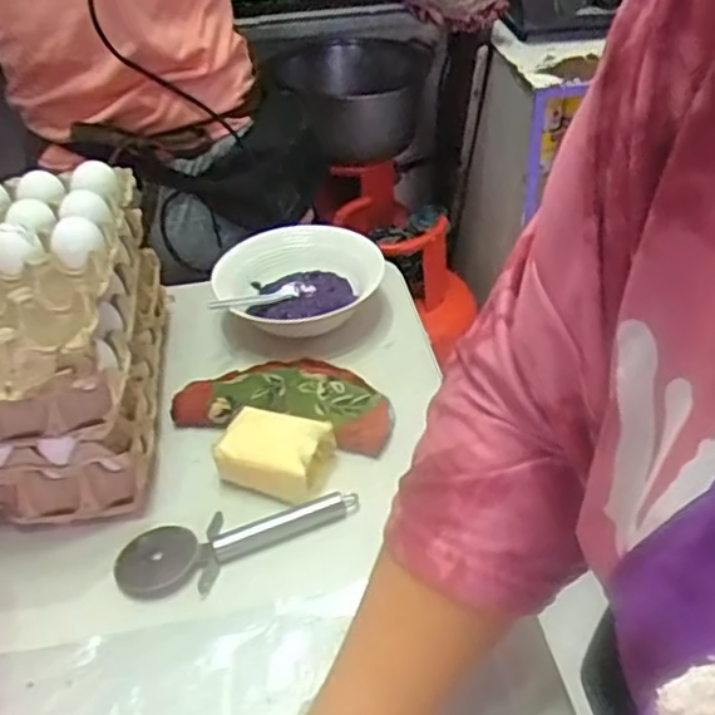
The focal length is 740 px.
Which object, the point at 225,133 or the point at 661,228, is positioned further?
the point at 225,133

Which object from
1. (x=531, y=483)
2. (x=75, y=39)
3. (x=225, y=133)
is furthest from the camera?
(x=225, y=133)

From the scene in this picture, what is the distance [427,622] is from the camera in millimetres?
358

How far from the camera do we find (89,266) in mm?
547

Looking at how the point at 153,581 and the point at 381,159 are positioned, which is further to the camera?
the point at 381,159

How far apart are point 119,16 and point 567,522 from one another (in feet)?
2.290

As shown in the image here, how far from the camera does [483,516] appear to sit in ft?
1.154

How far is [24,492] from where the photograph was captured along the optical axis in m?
0.560

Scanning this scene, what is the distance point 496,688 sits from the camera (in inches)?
17.90

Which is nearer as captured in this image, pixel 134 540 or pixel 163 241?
pixel 134 540

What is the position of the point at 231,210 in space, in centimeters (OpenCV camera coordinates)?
(-16.4, -19.2, 95.9)

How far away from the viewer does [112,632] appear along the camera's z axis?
0.513 meters

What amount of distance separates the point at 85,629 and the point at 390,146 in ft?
3.886

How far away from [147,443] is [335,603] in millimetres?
210

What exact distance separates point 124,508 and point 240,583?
123 millimetres

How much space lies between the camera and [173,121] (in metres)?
0.885

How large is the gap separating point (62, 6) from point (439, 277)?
0.752m

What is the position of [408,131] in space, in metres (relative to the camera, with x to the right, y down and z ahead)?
(0.103, -0.460, 1.494)

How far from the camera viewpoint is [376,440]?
0.622 meters

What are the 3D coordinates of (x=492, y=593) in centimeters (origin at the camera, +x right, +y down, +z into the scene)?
(6.6, 11.5, 35.7)

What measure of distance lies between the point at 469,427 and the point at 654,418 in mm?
121

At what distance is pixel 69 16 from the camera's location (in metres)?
0.776

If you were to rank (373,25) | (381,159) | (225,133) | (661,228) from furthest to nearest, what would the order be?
(381,159) → (373,25) → (225,133) → (661,228)
